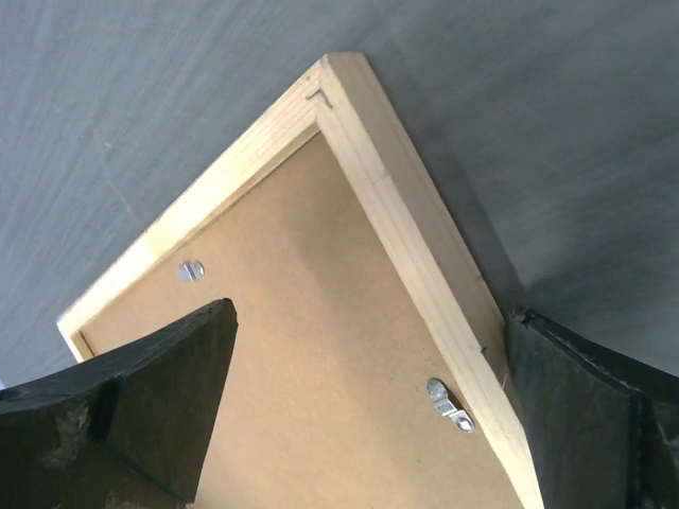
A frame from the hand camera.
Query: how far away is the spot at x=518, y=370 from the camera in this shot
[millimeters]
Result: 130 millimeters
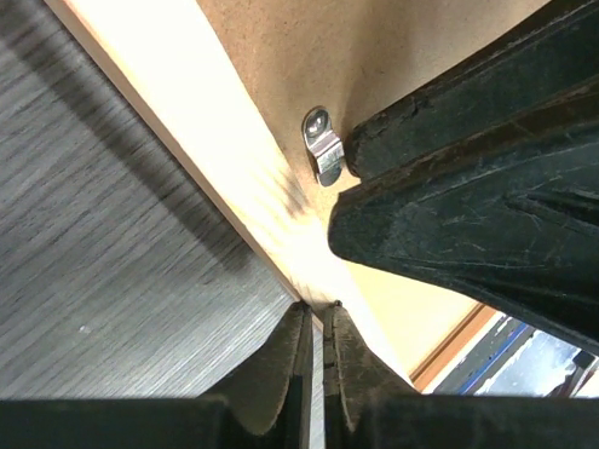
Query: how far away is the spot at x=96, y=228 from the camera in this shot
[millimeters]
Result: 107 millimeters
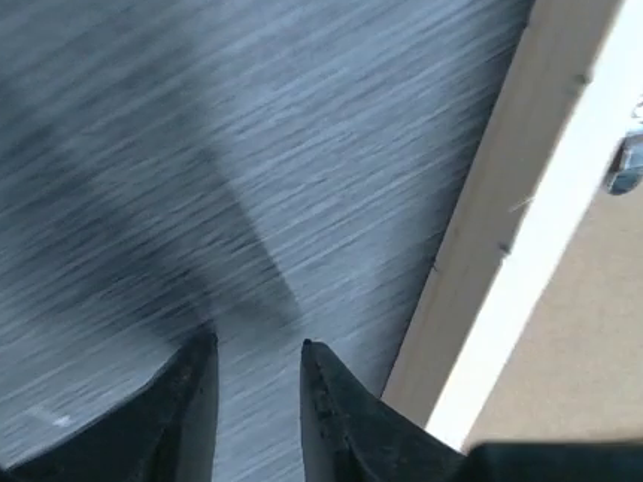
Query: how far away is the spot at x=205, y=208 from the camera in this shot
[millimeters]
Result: 127 millimeters
